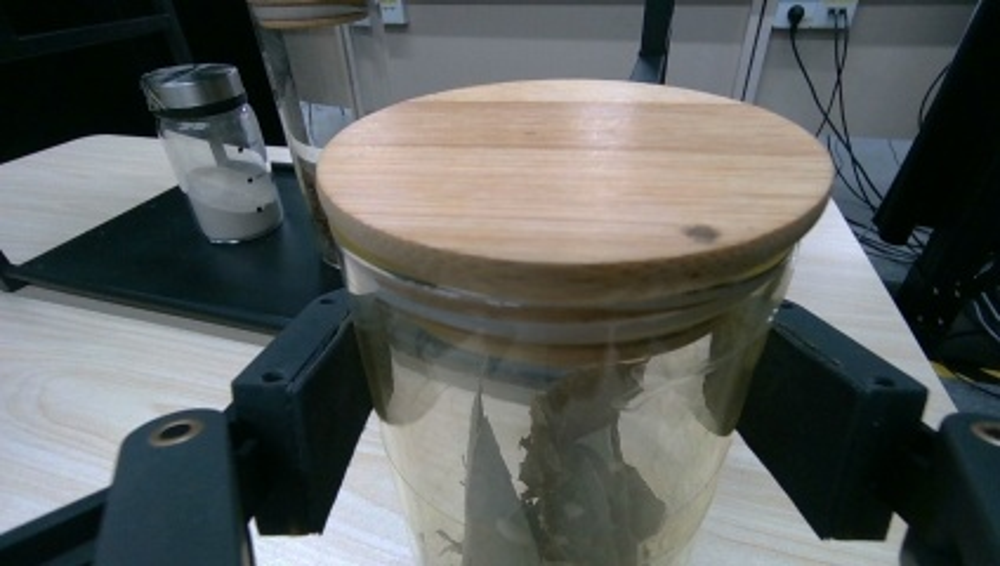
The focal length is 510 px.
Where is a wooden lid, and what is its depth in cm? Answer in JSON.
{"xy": [536, 192], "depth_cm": 5.8}
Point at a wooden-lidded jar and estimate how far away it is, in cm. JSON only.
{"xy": [571, 218], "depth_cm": 5.3}
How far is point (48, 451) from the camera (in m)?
0.224
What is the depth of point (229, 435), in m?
0.064
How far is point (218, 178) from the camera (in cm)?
33.0
